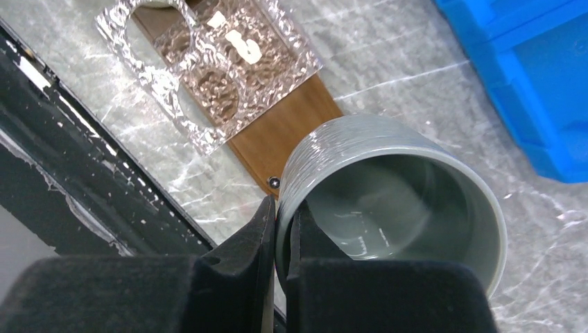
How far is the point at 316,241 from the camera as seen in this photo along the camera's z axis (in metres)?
0.09

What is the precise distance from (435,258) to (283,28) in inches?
6.13

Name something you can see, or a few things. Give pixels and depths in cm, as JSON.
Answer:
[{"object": "grey mug", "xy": [340, 149], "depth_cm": 12.0}, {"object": "black rail", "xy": [84, 159], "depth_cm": 28.7}]

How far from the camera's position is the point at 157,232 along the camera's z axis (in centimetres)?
30.7

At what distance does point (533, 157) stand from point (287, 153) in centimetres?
23.8

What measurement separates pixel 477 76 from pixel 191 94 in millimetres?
278

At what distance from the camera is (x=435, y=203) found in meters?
0.16

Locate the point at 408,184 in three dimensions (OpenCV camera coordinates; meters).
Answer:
(0.064, 0.011, 0.177)

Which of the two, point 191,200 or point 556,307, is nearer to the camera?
point 191,200

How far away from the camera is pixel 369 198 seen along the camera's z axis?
185 mm

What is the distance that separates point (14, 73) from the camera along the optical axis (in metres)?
0.27

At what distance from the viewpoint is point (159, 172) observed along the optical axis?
0.973ft

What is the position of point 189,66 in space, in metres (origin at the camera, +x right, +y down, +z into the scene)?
(-0.066, -0.059, 0.179)

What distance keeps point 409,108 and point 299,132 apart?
11.8 cm

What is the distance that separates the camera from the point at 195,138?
0.19 m

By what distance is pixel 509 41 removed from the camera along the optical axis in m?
0.23

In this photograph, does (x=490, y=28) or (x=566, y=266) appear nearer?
(x=490, y=28)

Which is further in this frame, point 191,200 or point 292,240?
point 191,200
